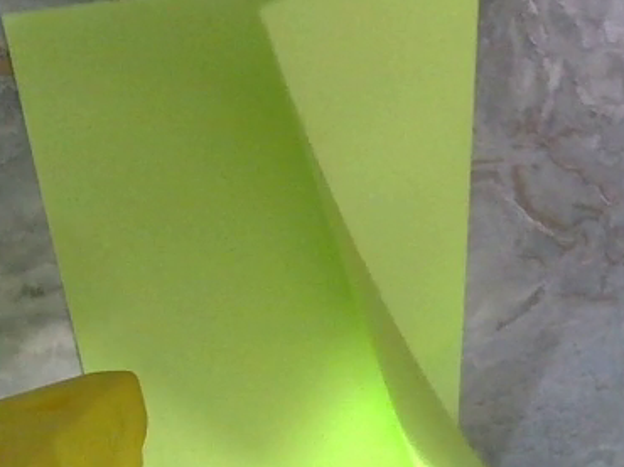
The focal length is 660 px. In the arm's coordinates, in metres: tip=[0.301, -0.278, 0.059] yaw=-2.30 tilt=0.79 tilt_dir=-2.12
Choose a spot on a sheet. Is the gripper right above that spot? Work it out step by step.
Sheet: pixel (201, 243)
Where the gripper would land: (228, 301)
Gap right in the image ≈ -0.004 m
Gap up in the image ≈ 0.013 m
Image right, in the arm's axes = (cos(yaw), sin(yaw)) = (cos(-2.30), sin(-2.30)) = (-0.666, -0.746)
Image up, in the arm's axes = (-sin(yaw), cos(yaw)) = (0.746, -0.666)
Move = gap right × image right + gap up × image up = -0.004 × (-0.666, -0.746) + 0.013 × (0.746, -0.666) = (0.012, -0.006) m
Goal = tip + move = (0.301, -0.278) + (0.012, -0.006) = (0.313, -0.284) m
Length of the move = √(0.012² + (-0.006)²) = 0.013 m
Lined up (within 0.02 m)? 0.013 < 0.02, so yes
